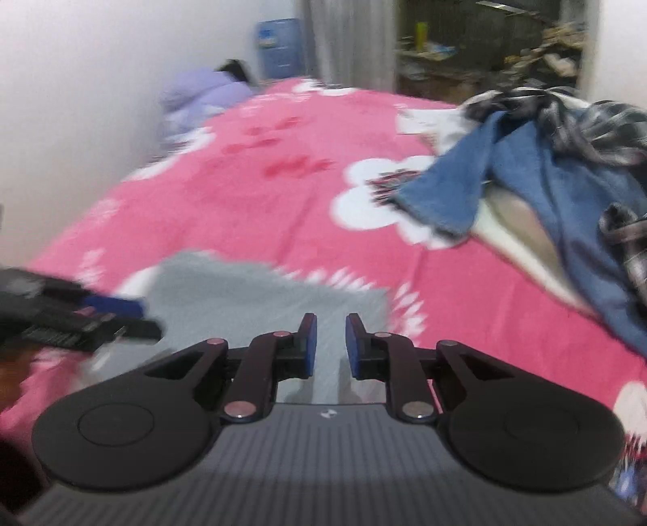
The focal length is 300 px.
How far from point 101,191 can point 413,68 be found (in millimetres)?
2373

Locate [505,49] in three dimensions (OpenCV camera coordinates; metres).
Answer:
(1.682, -1.944, 1.990)

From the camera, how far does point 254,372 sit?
0.069m

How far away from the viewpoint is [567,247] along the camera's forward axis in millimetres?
248

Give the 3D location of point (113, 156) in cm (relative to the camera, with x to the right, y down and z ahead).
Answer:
(-95.7, -42.6, 101.2)

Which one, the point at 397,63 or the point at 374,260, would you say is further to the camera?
the point at 397,63

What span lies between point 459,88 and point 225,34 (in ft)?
6.951

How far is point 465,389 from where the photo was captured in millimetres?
61

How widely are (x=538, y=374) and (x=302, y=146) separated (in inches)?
20.67

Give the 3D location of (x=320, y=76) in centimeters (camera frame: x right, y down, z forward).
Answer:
(-6.0, -109.1, 161.5)

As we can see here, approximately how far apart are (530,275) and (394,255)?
0.166 metres

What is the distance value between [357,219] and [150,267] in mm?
281

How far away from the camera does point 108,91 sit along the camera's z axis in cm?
86.7

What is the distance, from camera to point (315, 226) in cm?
37.5

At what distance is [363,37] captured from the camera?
56.04 inches

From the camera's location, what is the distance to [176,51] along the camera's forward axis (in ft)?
3.464

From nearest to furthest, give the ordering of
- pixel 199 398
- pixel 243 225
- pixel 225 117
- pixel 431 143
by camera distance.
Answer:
pixel 199 398, pixel 243 225, pixel 431 143, pixel 225 117

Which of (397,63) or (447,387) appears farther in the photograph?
(397,63)

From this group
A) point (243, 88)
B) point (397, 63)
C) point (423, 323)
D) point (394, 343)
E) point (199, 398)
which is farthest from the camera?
point (397, 63)

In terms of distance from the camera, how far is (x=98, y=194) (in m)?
1.005

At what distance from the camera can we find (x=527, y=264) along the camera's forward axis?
0.291 meters

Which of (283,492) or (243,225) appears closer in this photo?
(283,492)

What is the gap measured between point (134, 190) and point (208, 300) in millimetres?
422
